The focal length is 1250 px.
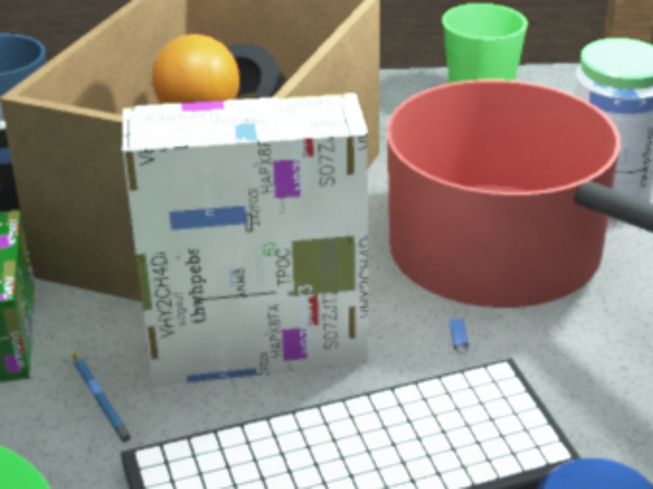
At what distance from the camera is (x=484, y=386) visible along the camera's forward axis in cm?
93.8

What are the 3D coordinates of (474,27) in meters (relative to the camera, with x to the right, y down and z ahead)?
(0.156, -0.229, 1.309)

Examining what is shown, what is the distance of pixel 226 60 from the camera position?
107.8 cm

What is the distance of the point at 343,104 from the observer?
0.909m

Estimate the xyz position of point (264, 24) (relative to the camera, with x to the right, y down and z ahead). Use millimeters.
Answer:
(-58, -212, 1223)

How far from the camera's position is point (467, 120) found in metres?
1.160

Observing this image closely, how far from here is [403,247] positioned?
1.074 m

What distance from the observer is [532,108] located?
45.15 inches

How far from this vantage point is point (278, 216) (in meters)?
0.904

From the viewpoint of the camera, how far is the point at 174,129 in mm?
881

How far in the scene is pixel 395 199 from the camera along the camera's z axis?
3.484 feet
